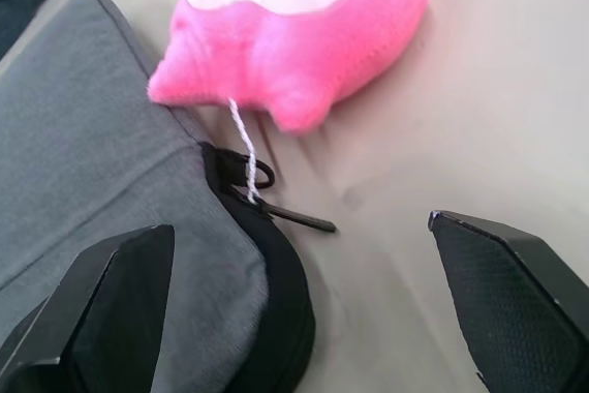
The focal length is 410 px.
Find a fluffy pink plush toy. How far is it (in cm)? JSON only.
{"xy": [282, 34], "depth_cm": 13.8}
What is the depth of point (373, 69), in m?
0.144
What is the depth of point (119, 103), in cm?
17.5
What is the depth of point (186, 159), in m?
0.143
